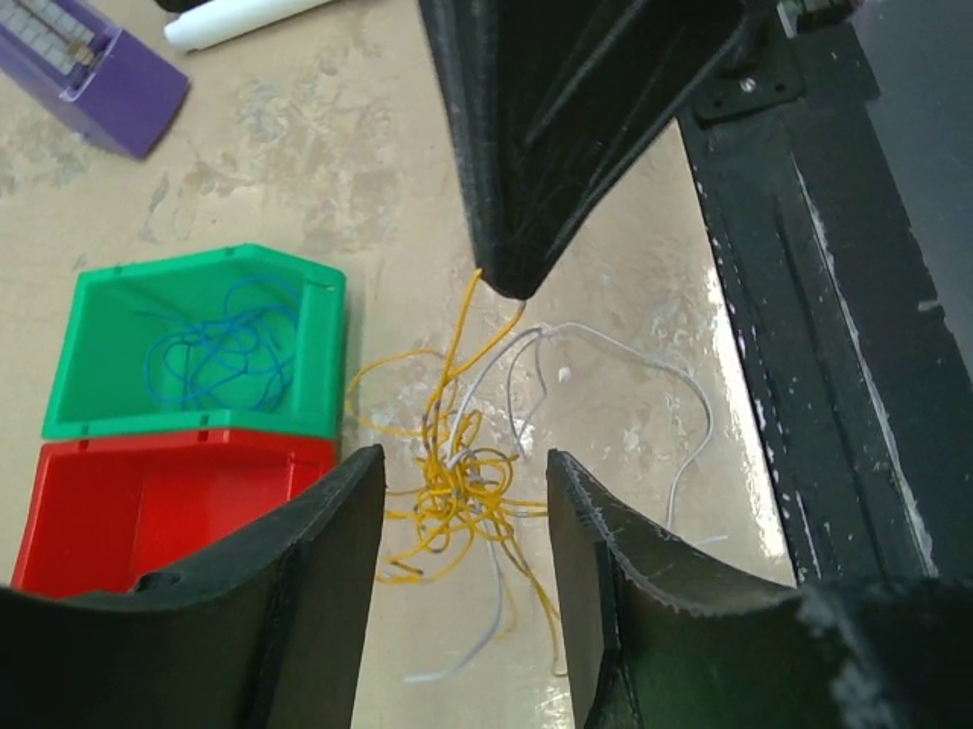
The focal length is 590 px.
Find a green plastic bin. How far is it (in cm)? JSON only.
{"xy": [129, 307], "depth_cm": 43.5}
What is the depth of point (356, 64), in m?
0.51
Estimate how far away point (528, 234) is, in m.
0.14
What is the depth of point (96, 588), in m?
0.39
